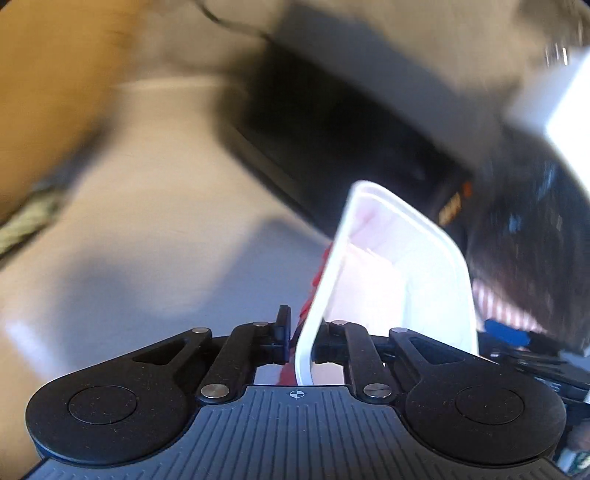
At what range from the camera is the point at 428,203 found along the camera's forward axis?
0.302m

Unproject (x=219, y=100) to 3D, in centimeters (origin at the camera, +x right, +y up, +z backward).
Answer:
(-13.7, 25.2, -41.7)

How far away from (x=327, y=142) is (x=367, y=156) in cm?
4.8

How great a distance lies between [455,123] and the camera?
21.7 cm

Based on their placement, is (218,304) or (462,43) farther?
(462,43)

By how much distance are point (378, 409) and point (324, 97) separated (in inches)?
11.38

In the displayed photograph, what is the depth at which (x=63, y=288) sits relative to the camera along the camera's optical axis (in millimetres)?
155

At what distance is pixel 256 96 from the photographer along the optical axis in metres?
0.325

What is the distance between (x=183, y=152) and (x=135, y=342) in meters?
0.249

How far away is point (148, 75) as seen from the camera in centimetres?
29.0

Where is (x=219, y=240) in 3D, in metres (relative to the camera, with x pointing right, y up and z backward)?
(-0.075, 0.004, -0.257)

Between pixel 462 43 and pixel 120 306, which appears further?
pixel 462 43

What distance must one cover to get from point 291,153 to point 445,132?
0.179m

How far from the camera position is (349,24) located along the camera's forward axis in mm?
209

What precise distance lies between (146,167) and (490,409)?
1.137 ft

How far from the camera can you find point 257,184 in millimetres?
338

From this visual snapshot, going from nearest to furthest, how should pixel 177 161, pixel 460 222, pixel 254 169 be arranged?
pixel 177 161 < pixel 254 169 < pixel 460 222

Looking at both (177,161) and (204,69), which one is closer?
(177,161)

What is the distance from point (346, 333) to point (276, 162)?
0.281 meters

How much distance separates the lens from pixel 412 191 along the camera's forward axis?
285mm

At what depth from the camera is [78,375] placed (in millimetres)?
53

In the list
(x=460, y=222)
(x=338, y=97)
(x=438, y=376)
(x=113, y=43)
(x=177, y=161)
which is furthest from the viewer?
(x=460, y=222)

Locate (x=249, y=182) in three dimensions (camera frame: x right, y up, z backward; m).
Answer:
(-0.060, 0.079, -0.335)
